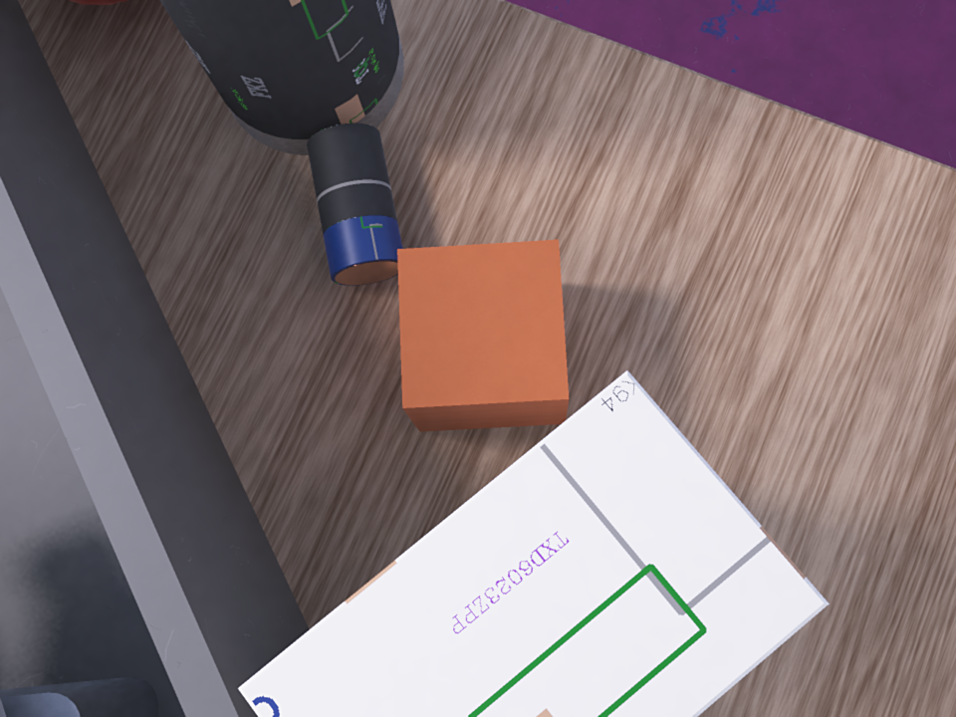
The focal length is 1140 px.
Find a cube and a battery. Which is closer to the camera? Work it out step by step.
Cube: pixel (482, 336), depth ≈ 34.6 cm
Battery: pixel (355, 203), depth ≈ 38.2 cm
Depths: 34.6 < 38.2
Closer: cube
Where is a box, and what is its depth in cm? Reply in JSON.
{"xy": [561, 592], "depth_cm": 21.8}
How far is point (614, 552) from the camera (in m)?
0.219
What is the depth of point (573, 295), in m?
0.398
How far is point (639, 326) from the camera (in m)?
0.395
